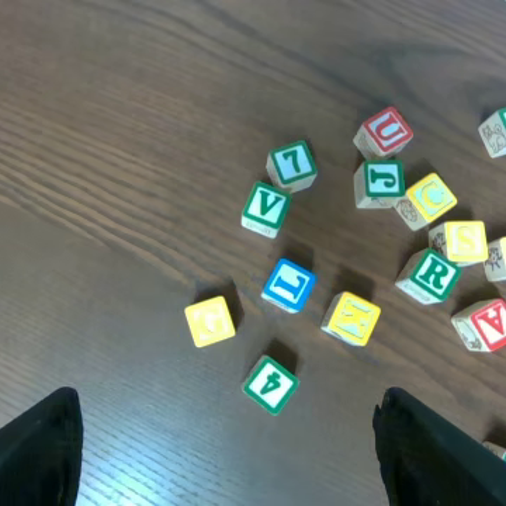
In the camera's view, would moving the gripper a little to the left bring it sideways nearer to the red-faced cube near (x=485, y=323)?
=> No
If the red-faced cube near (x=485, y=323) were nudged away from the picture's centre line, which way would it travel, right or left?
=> Right
